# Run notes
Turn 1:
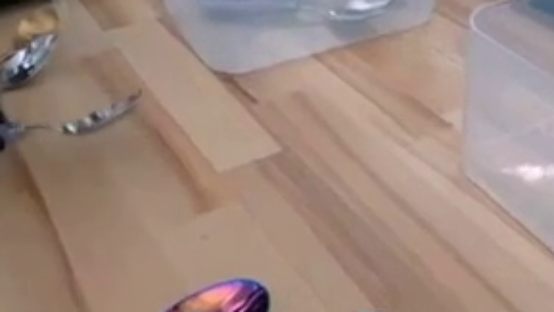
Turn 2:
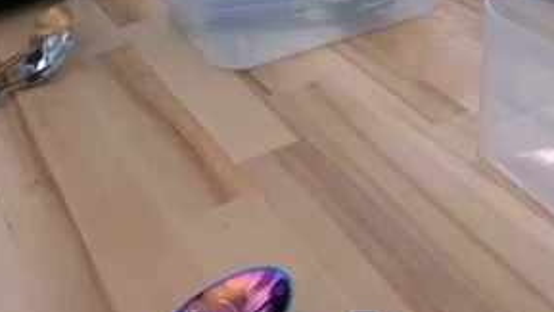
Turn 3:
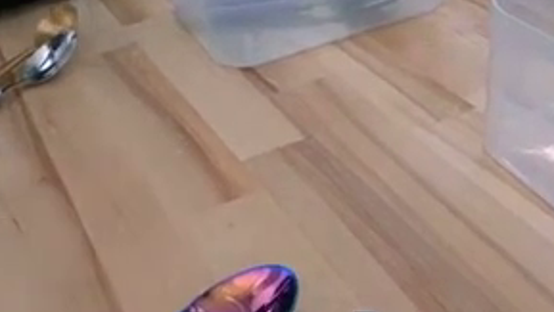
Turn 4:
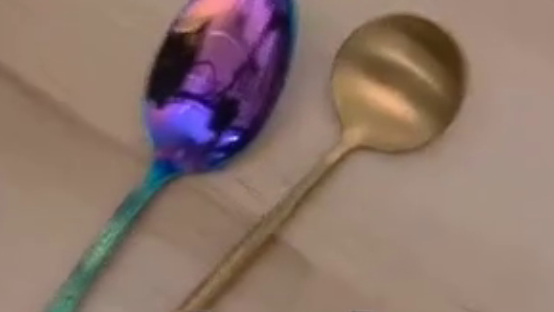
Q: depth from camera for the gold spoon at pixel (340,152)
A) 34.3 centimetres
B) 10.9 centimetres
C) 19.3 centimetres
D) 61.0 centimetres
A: C
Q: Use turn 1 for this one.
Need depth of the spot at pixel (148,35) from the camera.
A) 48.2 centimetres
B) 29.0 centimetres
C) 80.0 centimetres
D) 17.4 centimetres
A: A
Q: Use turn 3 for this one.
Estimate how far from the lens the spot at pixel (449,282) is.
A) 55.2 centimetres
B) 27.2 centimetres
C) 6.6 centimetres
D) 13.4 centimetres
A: B
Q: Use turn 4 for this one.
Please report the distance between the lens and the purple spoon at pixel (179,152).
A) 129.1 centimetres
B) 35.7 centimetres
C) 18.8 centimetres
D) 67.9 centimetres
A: C
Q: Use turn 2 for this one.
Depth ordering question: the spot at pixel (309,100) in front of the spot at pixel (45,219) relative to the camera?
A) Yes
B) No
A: B
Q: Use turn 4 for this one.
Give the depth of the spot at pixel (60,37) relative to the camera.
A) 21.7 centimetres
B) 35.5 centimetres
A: A
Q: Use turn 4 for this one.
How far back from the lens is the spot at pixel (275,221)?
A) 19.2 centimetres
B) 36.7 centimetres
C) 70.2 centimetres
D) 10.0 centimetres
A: A
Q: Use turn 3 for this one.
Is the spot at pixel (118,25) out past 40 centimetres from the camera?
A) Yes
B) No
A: A
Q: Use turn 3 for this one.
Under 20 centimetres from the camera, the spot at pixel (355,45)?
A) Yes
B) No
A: B
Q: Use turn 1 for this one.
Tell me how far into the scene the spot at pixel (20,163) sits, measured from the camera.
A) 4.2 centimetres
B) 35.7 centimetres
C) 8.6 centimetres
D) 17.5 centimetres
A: B
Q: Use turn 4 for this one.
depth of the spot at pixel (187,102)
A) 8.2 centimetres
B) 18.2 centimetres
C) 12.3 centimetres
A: B
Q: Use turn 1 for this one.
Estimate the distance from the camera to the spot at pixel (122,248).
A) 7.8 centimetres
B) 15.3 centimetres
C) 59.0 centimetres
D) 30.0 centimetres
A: D
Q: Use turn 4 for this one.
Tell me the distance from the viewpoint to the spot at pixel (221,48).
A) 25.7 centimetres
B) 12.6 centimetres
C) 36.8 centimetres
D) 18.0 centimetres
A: D
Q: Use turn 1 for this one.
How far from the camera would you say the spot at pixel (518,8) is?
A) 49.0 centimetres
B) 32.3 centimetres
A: B
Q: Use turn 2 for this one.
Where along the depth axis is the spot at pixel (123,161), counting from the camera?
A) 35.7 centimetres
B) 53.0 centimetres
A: A
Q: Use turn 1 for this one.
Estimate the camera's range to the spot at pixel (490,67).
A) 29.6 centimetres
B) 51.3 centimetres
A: A
